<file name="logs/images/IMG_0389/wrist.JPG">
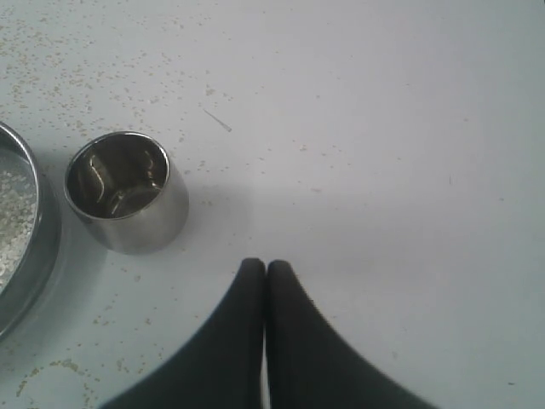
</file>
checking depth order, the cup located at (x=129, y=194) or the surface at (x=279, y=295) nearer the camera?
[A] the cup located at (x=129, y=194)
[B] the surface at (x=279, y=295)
B

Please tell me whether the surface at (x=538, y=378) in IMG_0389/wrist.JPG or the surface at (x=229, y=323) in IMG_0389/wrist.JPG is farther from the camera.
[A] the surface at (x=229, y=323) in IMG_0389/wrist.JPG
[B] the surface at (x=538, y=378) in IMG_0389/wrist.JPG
B

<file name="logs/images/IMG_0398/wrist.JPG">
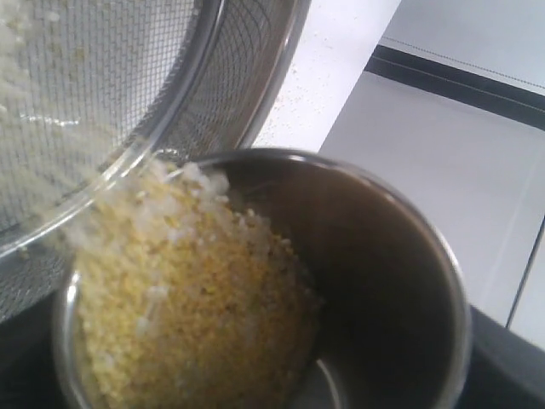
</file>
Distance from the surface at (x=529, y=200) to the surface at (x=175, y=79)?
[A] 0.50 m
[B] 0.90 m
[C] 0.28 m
B

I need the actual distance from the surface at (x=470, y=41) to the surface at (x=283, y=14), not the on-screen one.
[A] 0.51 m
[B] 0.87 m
B

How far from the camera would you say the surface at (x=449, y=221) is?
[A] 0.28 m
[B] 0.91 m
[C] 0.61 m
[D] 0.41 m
B

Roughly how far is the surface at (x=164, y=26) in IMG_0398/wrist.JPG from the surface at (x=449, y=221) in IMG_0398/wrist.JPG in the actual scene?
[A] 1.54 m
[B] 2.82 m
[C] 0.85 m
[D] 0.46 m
C

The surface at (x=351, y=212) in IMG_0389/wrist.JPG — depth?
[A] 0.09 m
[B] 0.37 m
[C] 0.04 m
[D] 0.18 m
B

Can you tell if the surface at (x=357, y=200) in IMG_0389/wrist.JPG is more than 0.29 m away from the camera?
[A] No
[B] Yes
B

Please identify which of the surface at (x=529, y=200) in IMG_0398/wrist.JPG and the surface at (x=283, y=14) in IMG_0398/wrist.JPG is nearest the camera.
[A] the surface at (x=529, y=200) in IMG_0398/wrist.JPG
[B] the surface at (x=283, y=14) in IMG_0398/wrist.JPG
B

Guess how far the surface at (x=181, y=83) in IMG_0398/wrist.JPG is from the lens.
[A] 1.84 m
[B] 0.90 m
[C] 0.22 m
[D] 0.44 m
C

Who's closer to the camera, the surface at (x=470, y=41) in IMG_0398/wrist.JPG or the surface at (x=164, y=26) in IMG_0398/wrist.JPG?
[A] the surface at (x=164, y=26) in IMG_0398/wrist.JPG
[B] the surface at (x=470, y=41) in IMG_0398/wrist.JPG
A

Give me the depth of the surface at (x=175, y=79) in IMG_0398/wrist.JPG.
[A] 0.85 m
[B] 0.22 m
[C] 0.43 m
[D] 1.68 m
B

